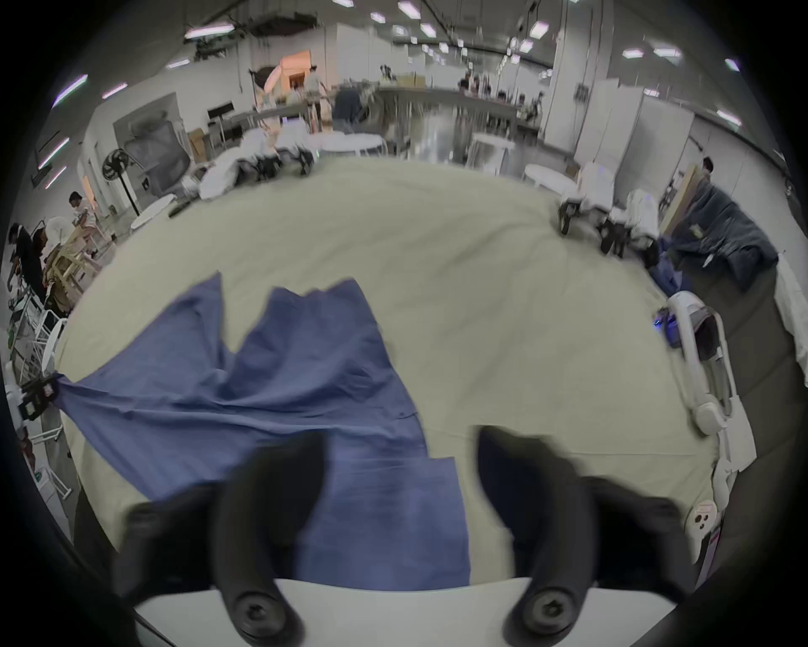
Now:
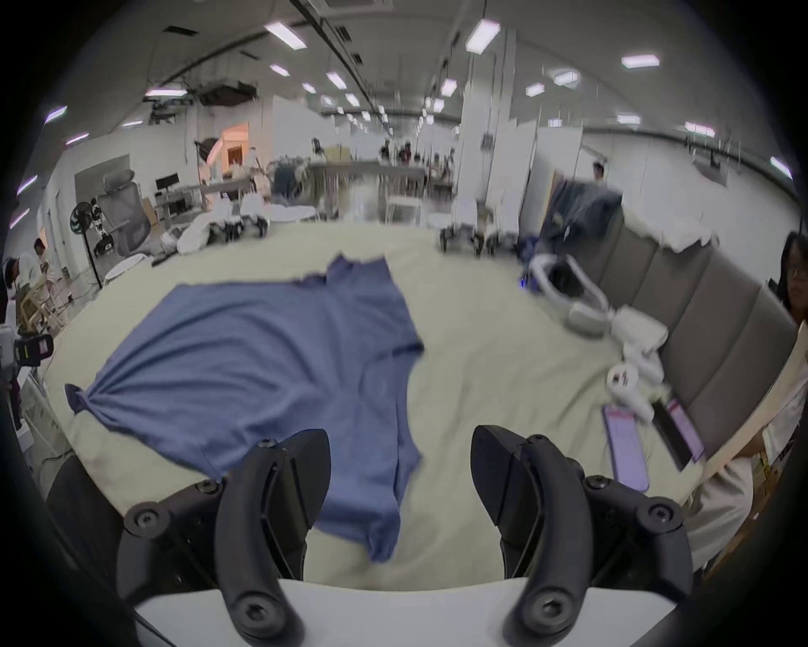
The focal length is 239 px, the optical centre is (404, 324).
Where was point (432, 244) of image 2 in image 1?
[546, 219]
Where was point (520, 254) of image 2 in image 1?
[653, 267]
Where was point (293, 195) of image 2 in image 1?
[358, 120]
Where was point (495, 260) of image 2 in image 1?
[625, 266]
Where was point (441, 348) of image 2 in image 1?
hidden
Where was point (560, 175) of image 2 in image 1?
[700, 172]
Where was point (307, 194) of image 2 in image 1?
[375, 119]
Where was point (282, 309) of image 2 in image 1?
[301, 343]
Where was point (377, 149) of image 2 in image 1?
[455, 81]
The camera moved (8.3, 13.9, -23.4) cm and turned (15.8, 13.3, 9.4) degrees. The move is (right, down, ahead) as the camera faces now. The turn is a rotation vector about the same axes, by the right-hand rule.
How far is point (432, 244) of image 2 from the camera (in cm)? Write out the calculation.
Same point in image 1: (546, 219)
Lens distortion: too large to triangulate
Estimated depth ≈ 82.2 cm
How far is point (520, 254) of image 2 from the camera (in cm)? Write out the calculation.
Same point in image 1: (653, 267)
Lens distortion: too large to triangulate
Estimated depth ≈ 78.2 cm
